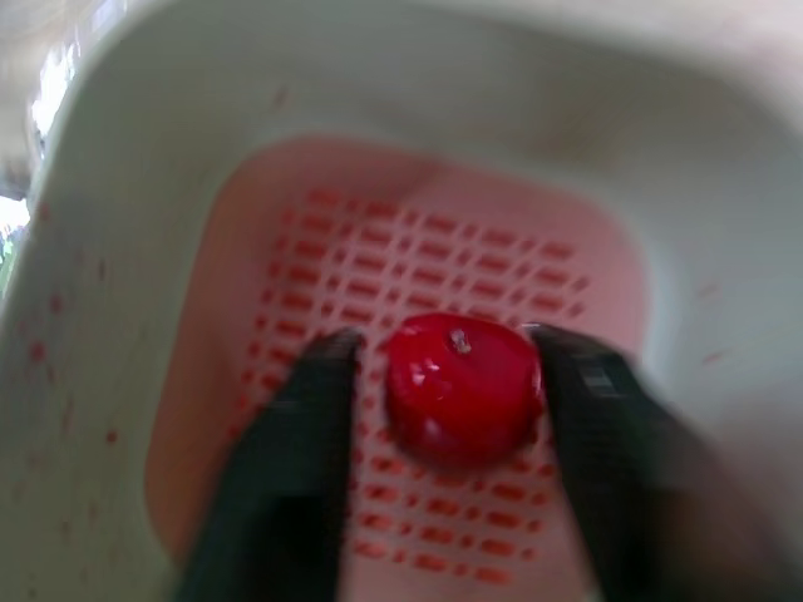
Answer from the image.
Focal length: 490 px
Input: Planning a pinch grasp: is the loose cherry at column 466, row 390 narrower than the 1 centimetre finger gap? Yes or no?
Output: No.
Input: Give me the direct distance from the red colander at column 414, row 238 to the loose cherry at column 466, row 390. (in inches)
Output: 2.5
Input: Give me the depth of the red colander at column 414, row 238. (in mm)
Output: 136
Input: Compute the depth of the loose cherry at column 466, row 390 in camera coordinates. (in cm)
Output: 8.3
